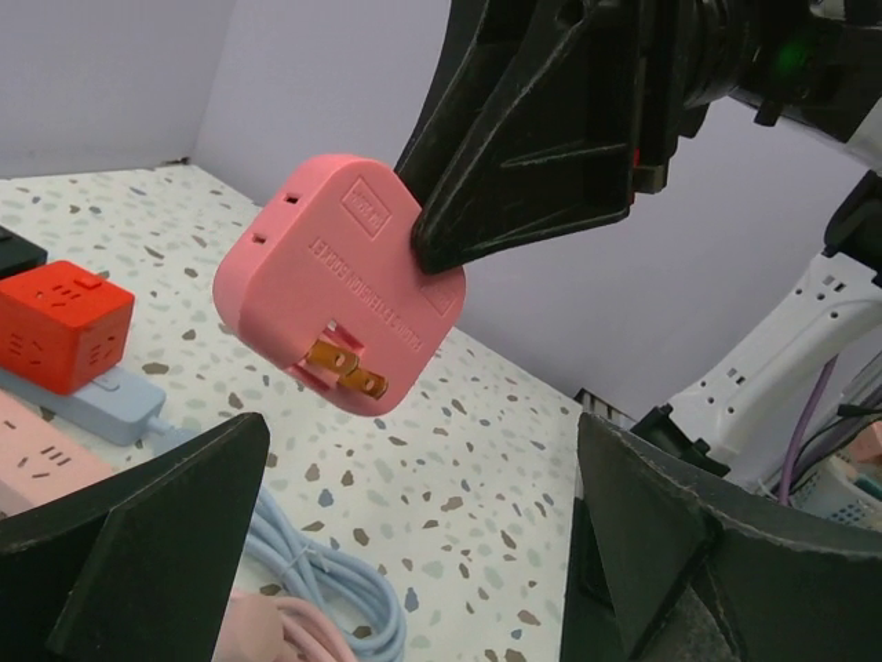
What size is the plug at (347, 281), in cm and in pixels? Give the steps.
Actual span ≈ 5.6 cm
Endpoints: (282, 369), (411, 197)
Span in pixels = sqrt((411 - 282)^2 + (369 - 197)^2) = 215 px
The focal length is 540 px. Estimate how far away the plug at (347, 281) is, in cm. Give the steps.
Depth = focal length * actual span / span in pixels = 540 * 5.6 / 215 = 14.1 cm
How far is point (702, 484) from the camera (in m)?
0.092
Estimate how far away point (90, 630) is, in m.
0.074
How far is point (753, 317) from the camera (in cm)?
73.4
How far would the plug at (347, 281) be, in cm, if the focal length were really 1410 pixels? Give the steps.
Depth = focal length * actual span / span in pixels = 1410 * 5.6 / 215 = 36.7 cm
